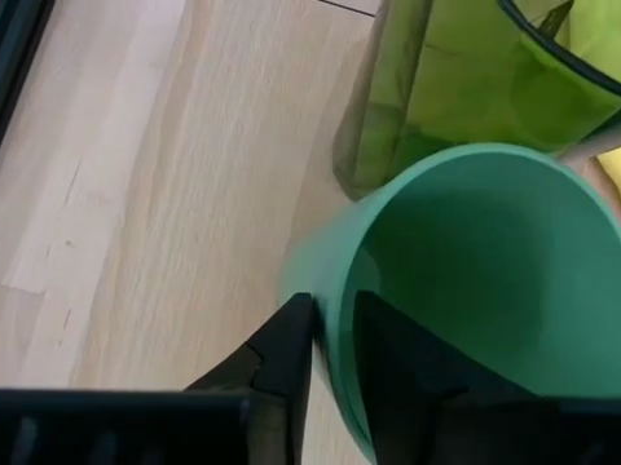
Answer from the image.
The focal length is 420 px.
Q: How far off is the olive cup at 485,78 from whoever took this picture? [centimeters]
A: 10.8 centimeters
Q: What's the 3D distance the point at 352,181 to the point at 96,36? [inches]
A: 7.4 inches
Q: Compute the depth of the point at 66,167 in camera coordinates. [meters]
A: 0.240 meters
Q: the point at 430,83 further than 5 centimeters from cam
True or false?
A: true
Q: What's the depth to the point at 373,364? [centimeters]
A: 8.3 centimeters
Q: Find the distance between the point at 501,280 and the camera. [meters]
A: 0.152 meters
